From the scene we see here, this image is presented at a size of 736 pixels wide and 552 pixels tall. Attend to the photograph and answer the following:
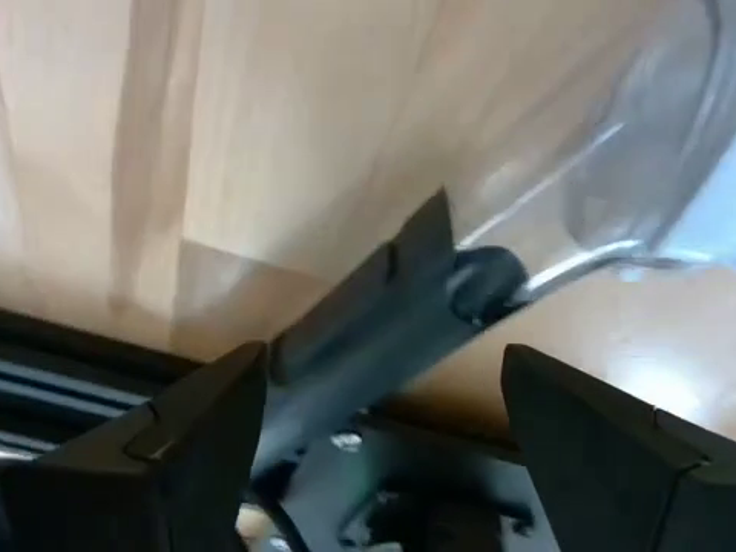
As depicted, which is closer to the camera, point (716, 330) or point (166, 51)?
point (166, 51)

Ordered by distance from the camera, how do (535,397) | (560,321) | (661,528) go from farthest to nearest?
(560,321), (535,397), (661,528)

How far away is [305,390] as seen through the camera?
0.14 m

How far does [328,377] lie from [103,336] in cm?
9.7

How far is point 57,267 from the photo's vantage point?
0.515 feet

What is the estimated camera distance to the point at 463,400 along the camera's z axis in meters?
0.18

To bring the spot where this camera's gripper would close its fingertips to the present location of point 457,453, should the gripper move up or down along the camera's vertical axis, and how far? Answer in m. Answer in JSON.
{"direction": "down", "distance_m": 0.039}

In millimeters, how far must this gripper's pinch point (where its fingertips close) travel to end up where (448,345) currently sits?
16

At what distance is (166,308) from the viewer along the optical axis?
166mm

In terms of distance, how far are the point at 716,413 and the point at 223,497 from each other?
0.18 meters

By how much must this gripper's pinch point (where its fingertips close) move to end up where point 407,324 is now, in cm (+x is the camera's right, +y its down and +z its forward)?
(0.5, -0.9, 0.6)

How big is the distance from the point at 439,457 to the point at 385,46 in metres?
0.13

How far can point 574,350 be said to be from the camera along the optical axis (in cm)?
16.5

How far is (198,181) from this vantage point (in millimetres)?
133

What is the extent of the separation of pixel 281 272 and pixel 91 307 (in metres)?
0.07

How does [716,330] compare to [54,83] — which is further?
[716,330]

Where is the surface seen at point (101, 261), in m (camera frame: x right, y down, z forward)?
(-0.085, -0.005, 0.154)

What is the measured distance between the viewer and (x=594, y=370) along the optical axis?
171 millimetres

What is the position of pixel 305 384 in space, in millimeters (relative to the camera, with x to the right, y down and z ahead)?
(-18, 30, 138)

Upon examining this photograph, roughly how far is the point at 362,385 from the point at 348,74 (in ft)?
0.25

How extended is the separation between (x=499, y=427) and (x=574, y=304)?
0.206 ft

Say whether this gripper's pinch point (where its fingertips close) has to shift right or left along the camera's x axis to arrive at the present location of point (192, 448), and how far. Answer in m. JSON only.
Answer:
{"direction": "left", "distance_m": 0.028}

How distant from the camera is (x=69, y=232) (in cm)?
14.7

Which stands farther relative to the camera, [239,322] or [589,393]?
[239,322]

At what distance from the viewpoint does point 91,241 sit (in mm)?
149

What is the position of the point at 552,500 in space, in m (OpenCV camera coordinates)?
(0.033, 0.040, 0.089)

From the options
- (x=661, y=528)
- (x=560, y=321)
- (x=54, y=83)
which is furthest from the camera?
(x=560, y=321)
